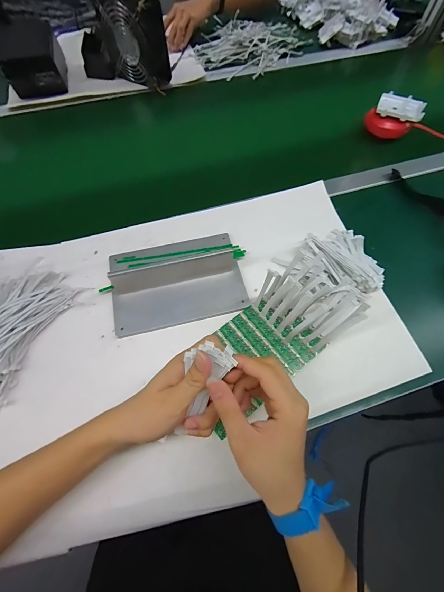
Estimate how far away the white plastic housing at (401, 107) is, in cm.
55.5
